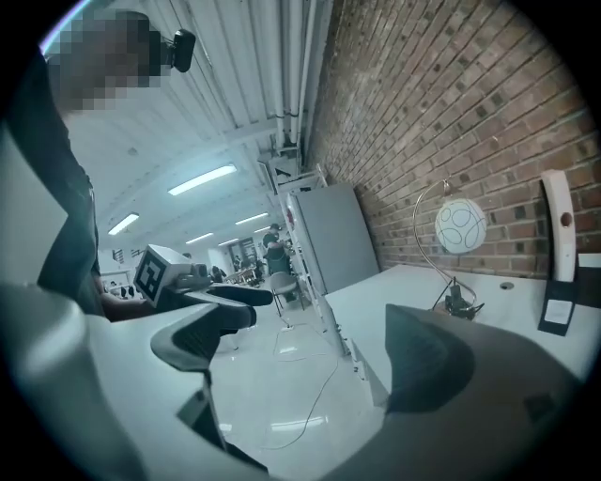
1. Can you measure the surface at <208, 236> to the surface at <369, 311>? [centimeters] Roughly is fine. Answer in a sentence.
The 3D distance between the surface at <208, 236> and the surface at <369, 311> comes to 362 cm.
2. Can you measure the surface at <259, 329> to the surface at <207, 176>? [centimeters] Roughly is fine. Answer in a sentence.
The 3D distance between the surface at <259, 329> and the surface at <207, 176> comes to 249 cm.
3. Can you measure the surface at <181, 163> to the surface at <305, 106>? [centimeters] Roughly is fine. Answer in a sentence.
The 3D distance between the surface at <181, 163> and the surface at <305, 106> comes to 186 cm.
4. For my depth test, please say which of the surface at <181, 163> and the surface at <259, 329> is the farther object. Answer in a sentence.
Of the surface at <181, 163> and the surface at <259, 329>, the more distant from the viewpoint is the surface at <259, 329>.
